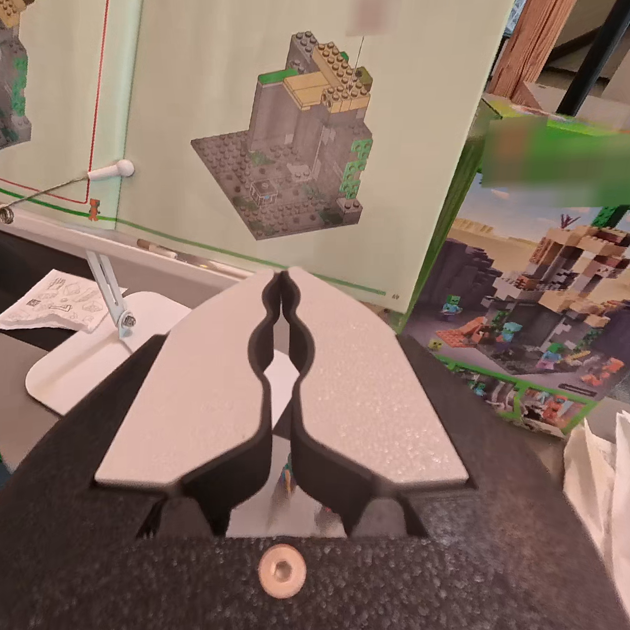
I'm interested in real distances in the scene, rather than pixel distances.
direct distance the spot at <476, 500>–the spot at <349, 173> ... 19.2 cm
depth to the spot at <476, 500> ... 6.5 cm
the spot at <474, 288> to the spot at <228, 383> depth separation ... 26.0 cm
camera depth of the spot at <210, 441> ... 7.0 cm
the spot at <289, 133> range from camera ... 21.7 cm
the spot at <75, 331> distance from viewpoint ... 39.2 cm
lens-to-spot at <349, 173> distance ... 22.2 cm
